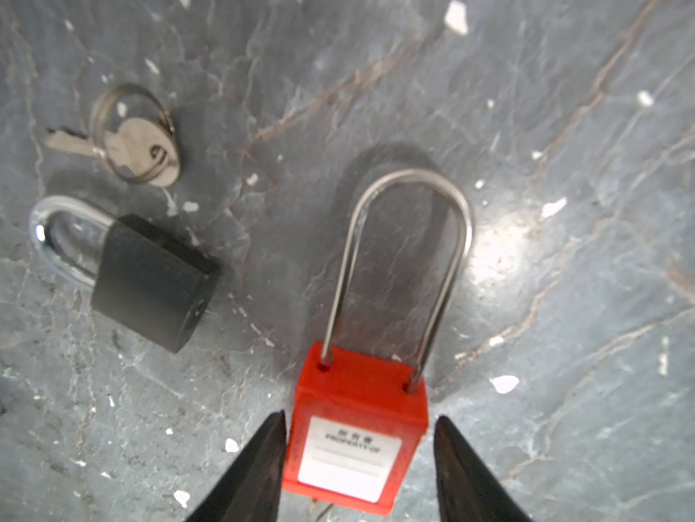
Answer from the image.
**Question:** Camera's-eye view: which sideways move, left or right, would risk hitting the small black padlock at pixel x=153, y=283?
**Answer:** left

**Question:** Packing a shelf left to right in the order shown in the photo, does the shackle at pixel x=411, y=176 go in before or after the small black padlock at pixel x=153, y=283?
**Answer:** after

